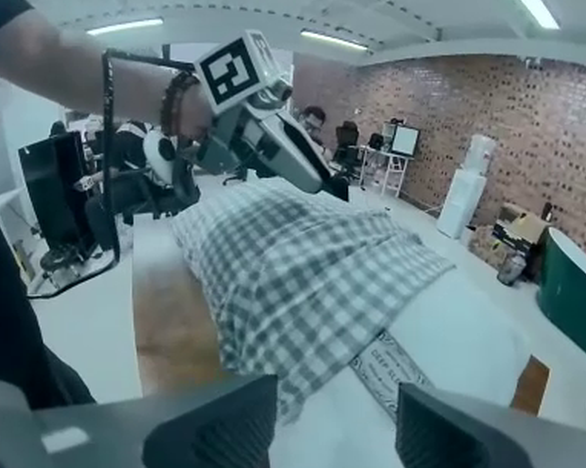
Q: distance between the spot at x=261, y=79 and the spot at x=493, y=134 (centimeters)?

331

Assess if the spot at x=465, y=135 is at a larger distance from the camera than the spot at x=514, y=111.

yes

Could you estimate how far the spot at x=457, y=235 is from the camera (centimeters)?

245

